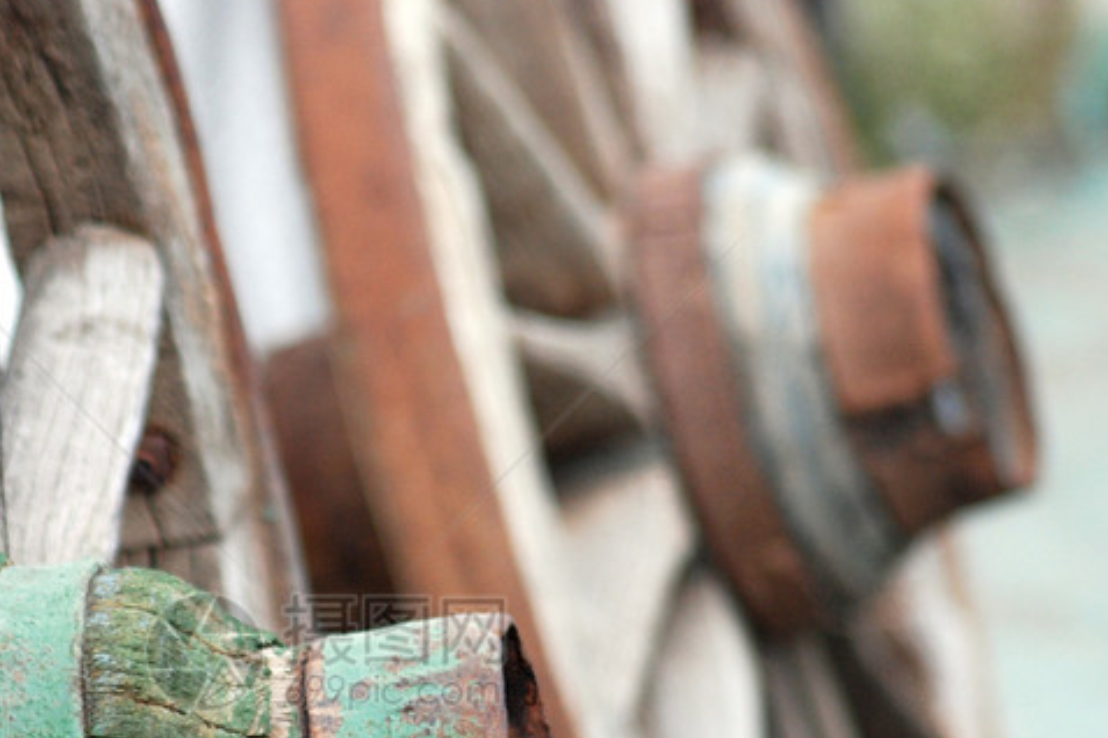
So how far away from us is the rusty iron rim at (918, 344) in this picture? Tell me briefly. The rusty iron rim at (918, 344) sits about 131 cm away.
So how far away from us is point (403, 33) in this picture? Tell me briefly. Point (403, 33) sits about 122 cm away.
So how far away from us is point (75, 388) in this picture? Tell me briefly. Point (75, 388) sits about 100 cm away.
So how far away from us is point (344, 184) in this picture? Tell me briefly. Point (344, 184) sits about 119 cm away.
